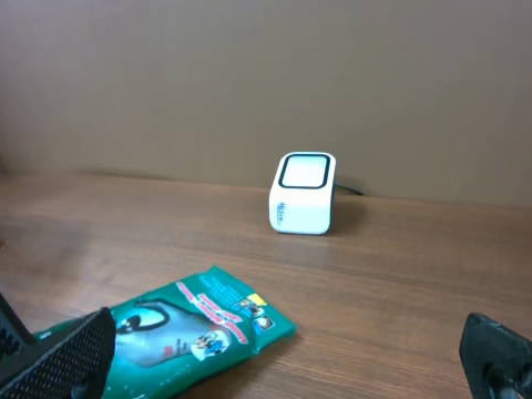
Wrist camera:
From the camera, how far is the white scanner (centimeters)?

52.5

How far to the left or right of where the gripper is pointing is the green pouch (centimeters)?

left by 8.3

if the hand moves 40 cm straight ahead, does it still fall short of the green pouch
True or false?

false

Horizontal alignment with the white scanner requires moving which way, left or right?

right

